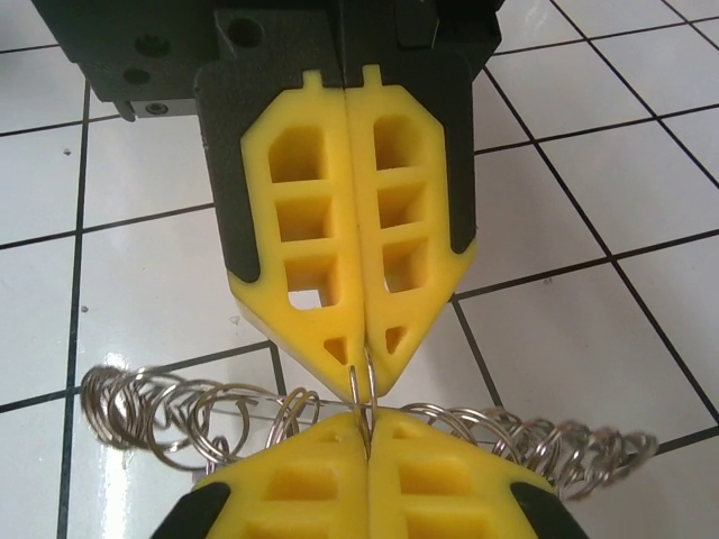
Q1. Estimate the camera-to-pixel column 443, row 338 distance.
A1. Approx. 9.2 inches.

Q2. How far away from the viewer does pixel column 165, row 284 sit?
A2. Approx. 9.7 inches.

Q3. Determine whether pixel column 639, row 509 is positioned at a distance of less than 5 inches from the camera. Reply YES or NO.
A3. NO.

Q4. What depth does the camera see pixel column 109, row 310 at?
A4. Approx. 9.4 inches.

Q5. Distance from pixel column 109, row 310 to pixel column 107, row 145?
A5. Approx. 5.1 inches.

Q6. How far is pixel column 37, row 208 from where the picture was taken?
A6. Approx. 10.7 inches.

